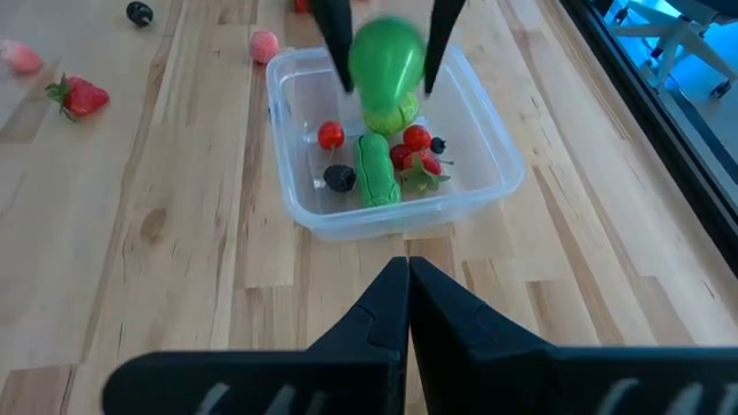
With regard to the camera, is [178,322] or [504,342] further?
[178,322]

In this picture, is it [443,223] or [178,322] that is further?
[443,223]

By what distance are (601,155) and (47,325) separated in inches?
19.19

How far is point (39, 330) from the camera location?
24.9 cm

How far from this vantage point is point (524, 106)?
40.4 centimetres

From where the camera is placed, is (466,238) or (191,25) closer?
(466,238)

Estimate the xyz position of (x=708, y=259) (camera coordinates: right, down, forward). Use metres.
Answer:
(0.291, 0.044, 0.324)

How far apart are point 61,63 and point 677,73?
2.729 meters

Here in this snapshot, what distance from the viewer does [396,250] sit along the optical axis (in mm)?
303

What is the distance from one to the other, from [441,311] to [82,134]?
1.282 ft

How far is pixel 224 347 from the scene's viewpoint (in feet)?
0.833

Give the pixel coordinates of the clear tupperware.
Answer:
[490,151]

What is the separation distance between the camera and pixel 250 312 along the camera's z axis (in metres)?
0.268

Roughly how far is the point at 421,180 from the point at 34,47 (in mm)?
422

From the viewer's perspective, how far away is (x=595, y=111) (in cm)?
41.1

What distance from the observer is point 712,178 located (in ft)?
1.168

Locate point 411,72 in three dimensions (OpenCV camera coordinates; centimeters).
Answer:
(2.4, -9.1, 24.8)

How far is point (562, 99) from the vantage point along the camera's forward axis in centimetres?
41.5
